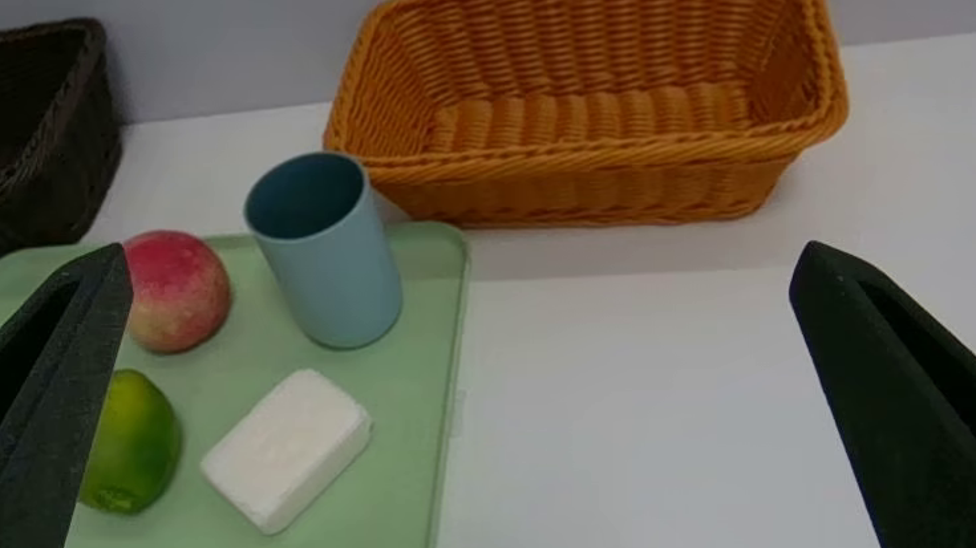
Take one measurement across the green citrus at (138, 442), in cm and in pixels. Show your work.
True size: about 7.2 cm
Endpoints: (117, 513), (155, 385)
Apparent size = sqrt((155 - 117)^2 + (513 - 385)^2) = 134 px
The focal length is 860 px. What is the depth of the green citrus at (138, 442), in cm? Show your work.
Depth = focal length * true size / apparent size = 860 * 7.2 / 134 = 46.2 cm
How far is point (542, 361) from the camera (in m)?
0.486
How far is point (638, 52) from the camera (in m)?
0.593
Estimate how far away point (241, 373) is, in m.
0.533
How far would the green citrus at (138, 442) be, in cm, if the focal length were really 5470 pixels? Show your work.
Depth = focal length * true size / apparent size = 5470 * 7.2 / 134 = 293.9 cm
